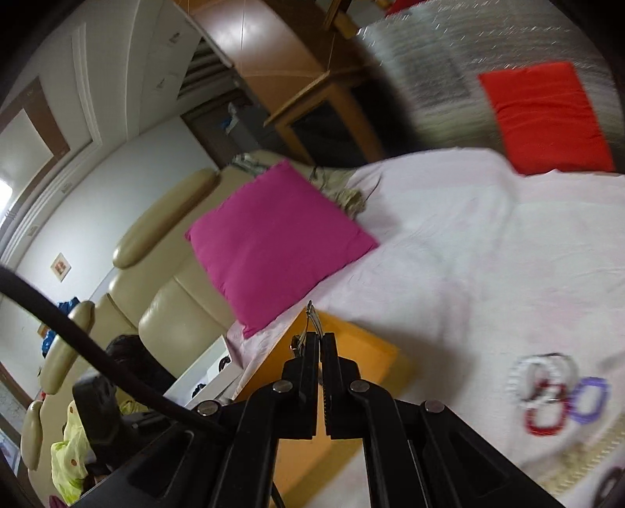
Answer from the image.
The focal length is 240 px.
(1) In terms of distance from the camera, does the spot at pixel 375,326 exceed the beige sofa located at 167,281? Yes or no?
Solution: no
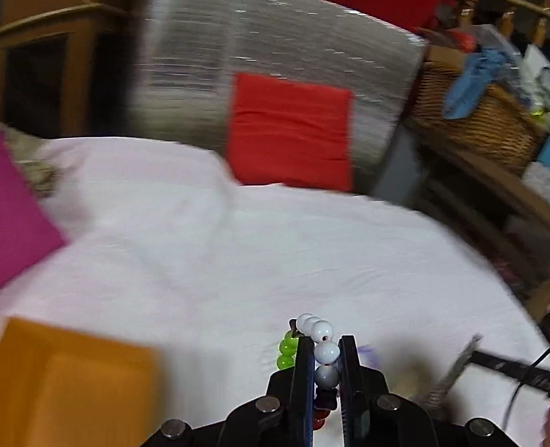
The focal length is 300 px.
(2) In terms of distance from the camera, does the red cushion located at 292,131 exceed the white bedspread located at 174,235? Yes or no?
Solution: yes
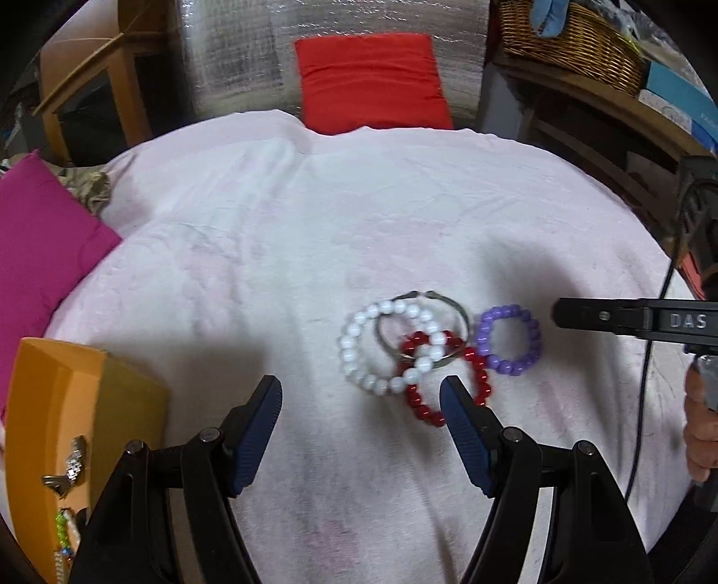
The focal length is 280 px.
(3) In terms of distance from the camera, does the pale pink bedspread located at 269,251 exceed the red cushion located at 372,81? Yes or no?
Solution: no
